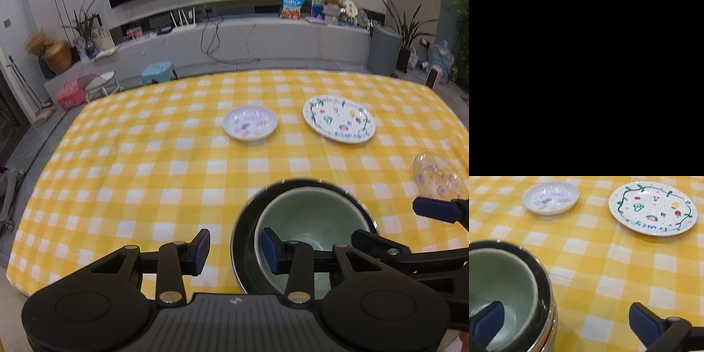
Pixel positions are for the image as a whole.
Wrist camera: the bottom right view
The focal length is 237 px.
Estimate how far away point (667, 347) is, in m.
0.069
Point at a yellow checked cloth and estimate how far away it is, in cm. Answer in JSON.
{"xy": [602, 264], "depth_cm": 30.3}
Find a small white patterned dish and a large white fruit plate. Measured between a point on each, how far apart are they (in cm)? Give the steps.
Small white patterned dish: at (551, 198), depth ≈ 42.0 cm
Large white fruit plate: at (653, 212), depth ≈ 35.8 cm
Offset across the image ≈ 17.0 cm
Depth offset = 42.0 - 35.8 = 6.2 cm
Distance = √(offset across the image² + depth offset²) = √(17.0² + 6.2²) = 18.1 cm
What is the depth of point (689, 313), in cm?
23.6
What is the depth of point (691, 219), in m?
0.331
